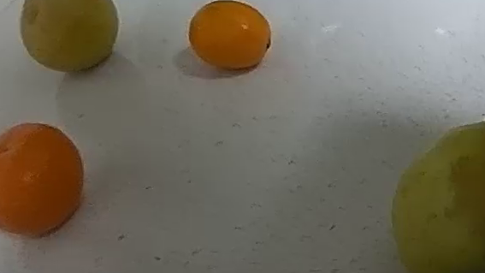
### If you number the objects in this photo along a horizontal line so that the small orange fruit at column 28, row 177 gets a larger number than the small mandarin at column 227, row 34, do you start counting from the right or left?
right

### Sweeping your gaze up the frame from its lower edge, which would you notice first, the small mandarin at column 227, row 34 or the small orange fruit at column 28, row 177?
the small orange fruit

### If you spun the picture half a turn, which of the small orange fruit at column 28, row 177 or the small mandarin at column 227, row 34 would sit lower in the frame?
the small mandarin

### Always grabbing the rightmost remaining item in view, which of the small orange fruit at column 28, row 177 or the small mandarin at column 227, row 34 gets picked second?
the small orange fruit

